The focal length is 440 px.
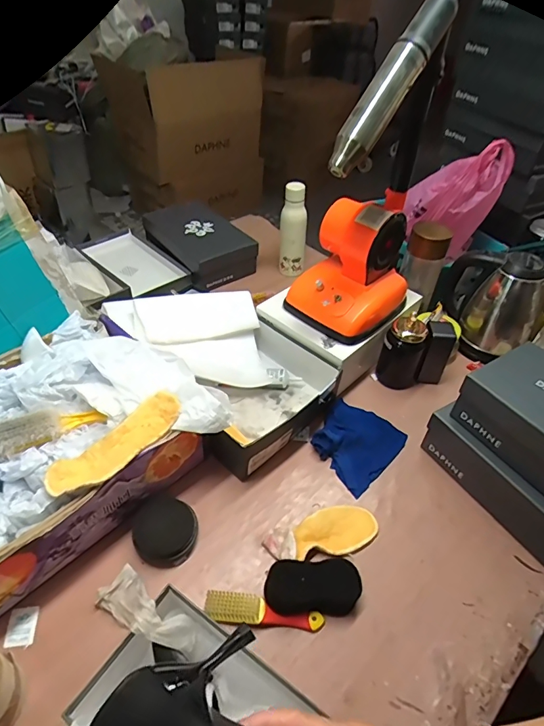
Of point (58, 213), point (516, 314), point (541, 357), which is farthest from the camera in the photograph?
point (58, 213)

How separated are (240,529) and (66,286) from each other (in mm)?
489

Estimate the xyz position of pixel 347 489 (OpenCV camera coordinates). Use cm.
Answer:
(12.6, 21.2, 74.9)

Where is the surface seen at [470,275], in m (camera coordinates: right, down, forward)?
(0.466, -0.205, 1.045)

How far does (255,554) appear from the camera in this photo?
2.187 ft

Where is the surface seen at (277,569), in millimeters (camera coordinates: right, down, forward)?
(8, 284, 616)

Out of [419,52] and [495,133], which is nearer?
[419,52]

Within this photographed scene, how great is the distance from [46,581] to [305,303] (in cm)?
61.5

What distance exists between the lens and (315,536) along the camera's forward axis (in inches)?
26.43

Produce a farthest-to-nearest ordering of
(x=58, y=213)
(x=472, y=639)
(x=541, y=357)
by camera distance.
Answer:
(x=58, y=213) → (x=541, y=357) → (x=472, y=639)

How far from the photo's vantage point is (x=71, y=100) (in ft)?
7.840

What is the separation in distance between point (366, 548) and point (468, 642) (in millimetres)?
168

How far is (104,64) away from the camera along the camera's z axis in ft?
7.336

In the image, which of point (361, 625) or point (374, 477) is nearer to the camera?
point (361, 625)

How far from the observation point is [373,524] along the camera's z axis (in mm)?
698

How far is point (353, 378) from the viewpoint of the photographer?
938 millimetres

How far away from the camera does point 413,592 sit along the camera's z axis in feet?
2.093

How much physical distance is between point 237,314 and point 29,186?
2201mm

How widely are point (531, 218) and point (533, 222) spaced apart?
0.028 meters

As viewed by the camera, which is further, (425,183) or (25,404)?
(425,183)

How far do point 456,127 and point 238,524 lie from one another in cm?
109.4

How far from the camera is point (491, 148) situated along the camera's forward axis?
34.83 inches

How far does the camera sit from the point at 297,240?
3.700ft
